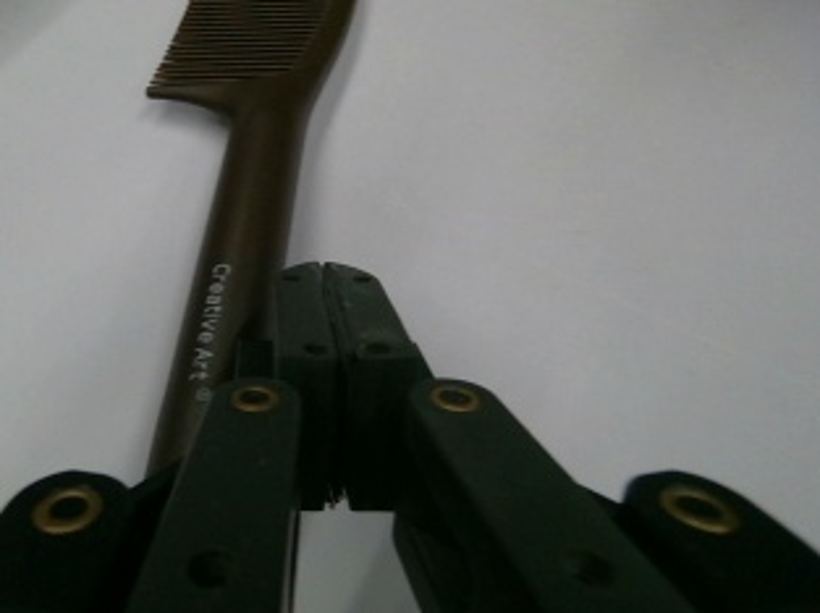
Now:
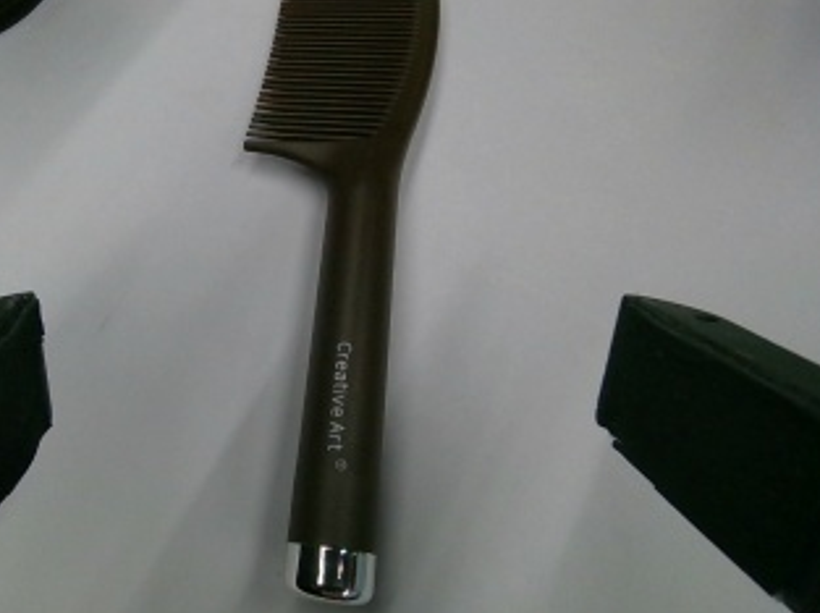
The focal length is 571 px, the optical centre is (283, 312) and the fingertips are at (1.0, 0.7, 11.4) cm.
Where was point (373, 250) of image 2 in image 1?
[270, 176]
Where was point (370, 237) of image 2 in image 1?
[267, 164]
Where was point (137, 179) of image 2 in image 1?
[35, 133]
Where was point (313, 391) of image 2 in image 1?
[190, 318]
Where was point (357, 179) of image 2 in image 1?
[257, 109]
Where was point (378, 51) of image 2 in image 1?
[294, 2]
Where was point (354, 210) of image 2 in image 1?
[252, 139]
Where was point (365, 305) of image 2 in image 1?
[255, 228]
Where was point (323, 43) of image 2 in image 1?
[237, 0]
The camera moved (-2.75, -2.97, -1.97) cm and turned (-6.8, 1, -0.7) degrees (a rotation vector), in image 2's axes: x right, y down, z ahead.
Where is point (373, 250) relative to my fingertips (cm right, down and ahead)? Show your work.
Match in image 1: (270, 176)
Lens distortion: small
Without the rotation = (270, 176) rotated by (6.8, -1, 0.7) degrees = (262, 102)
Shift in y = 102 - 250 = -148 px
Pixels from centre = 102 - 312 = -210 px
Depth = (focal length · move down - pixels from centre · move ahead) / shift = (571 · (-2.97) - (-210) · (-1.97)) / (-148) = (-1695.87 - 413.7) / (-148) = -2109.57 / (-148) = 14.3 cm
Right of the camera = (x - centre x) · depth / focal length = (373 - 283) · 14.3 / 571 = 2.3 cm
Down from the camera = (y - centre y) · depth / focal length = (250 - 312) · 14.3 / 571 = -1.6 cm
From the fingertips = (right, down, depth) - fingertips = (2.3, -1.6, 14.3) - (1.0, 0.7, 11.4) = (1.3, -2.3, 2.9) cm
If I closed now, would that point be between the fingertips? no
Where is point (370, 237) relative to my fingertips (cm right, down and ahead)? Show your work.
Match in image 1: (267, 164)
Lens distortion: small
Without the rotation = (267, 164) rotated by (6.8, -1, 0.7) degrees = (258, 89)
Shift in y = 89 - 237 = -148 px
Pixels from centre = 89 - 312 = -223 px
Depth = (focal length · move down - pixels from centre · move ahead) / shift = (571 · (-2.97) - (-223) · (-1.97)) / (-148) = (-1695.87 - 439.31) / (-148) = -2135.18 / (-148) = 14.4 cm
Right of the camera = (x - centre x) · depth / focal length = (370 - 283) · 14.4 / 571 = 2.2 cm
Down from the camera = (y - centre y) · depth / focal length = (237 - 312) · 14.4 / 571 = -1.9 cm
From the fingertips = (right, down, depth) - fingertips = (2.2, -1.9, 14.4) - (1.0, 0.7, 11.4) = (1.2, -2.6, 3.0) cm
If I closed now, would that point be between the fingertips? no
